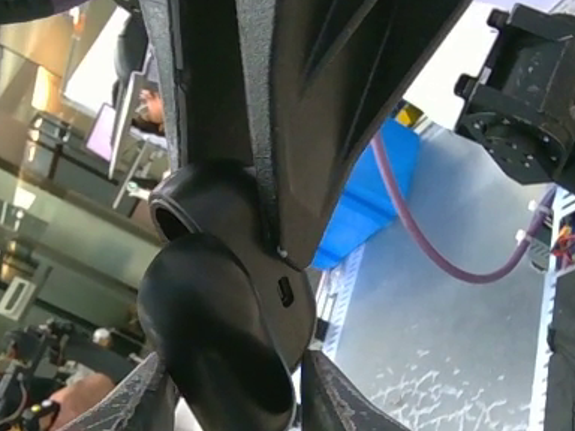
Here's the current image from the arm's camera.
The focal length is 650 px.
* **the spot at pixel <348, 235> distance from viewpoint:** 35 inches
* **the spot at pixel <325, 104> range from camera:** 6 inches
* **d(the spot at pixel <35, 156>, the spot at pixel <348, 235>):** 186 inches
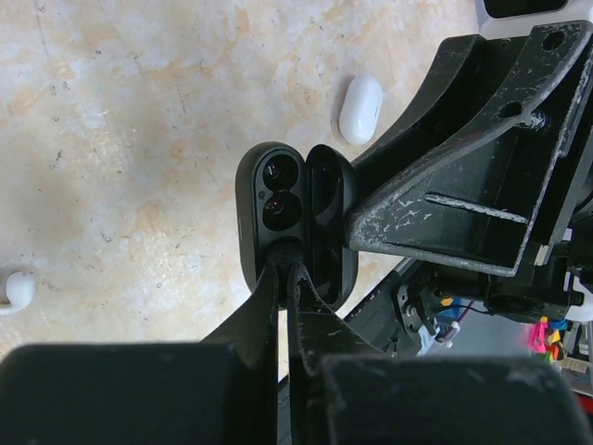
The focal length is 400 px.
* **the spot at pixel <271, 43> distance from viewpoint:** 12 inches
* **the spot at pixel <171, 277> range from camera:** 10 inches
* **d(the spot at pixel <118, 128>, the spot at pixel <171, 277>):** 4 inches
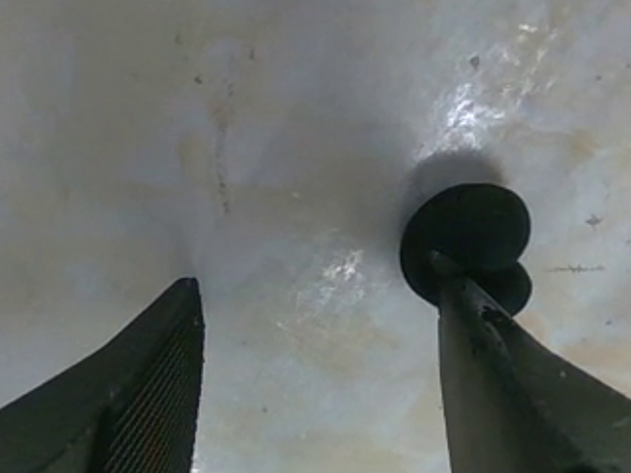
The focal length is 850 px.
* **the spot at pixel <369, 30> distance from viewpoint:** 5 inches
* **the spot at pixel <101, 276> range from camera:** 6 inches
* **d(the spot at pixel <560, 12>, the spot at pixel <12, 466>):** 4 inches
